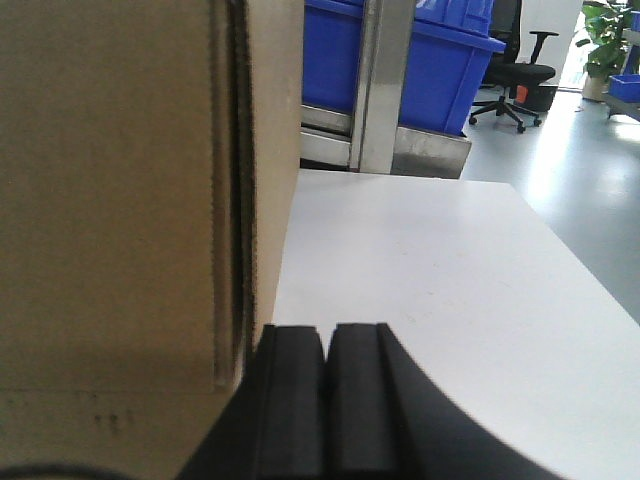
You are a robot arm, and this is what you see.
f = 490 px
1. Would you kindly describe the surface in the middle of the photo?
It is a flat, smooth white surface that looks like a tabletop.
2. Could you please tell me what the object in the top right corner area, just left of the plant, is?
It is a black office chair on a wheeled base.
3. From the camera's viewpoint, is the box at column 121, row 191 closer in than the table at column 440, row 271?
Yes
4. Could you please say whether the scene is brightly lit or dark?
The scene is fairly brightly lit, with soft, even light on the white surface.
